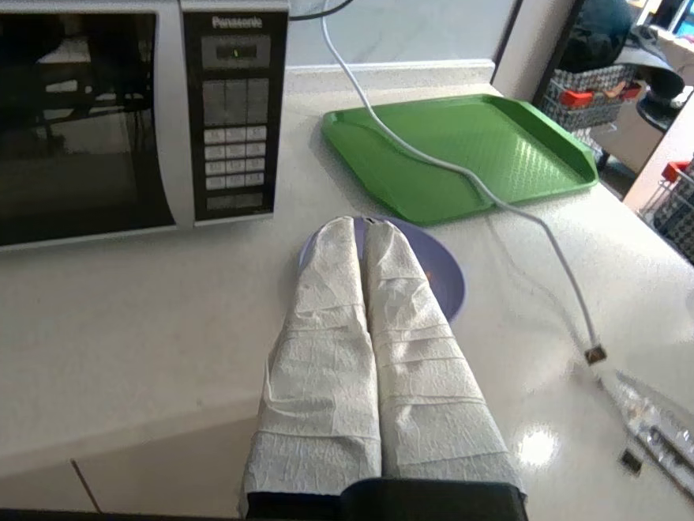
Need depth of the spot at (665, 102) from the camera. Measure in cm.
191.7 cm from the camera.
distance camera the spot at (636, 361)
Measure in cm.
It's about 61.8 cm away.
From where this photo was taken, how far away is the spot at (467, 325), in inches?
Depth: 23.9 in.
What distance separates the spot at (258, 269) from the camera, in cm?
60.8 cm.
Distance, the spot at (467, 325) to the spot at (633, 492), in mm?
Somewhere around 224 mm.
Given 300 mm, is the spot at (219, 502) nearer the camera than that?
No
